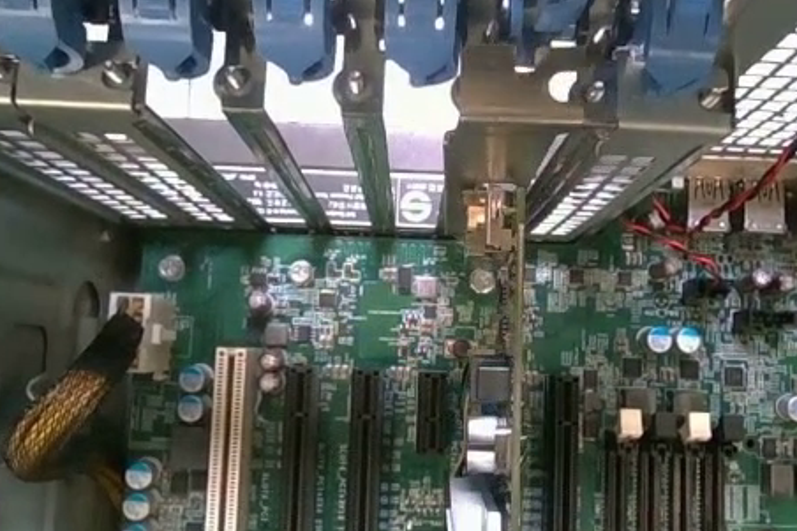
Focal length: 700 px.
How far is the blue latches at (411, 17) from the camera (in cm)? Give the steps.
Physical size ≈ 1.1 cm
Edge pixels: (385, 17), (457, 19)
Size in pixels = √((457 - 385)² + (19 - 17)²) = 72 px
Distance from the camera = focal length · physical size / size in pixels = 700 · 1.1 / 72 = 10.7 cm
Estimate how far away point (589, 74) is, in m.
0.12
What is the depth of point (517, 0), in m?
0.11
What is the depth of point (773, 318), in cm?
21.9
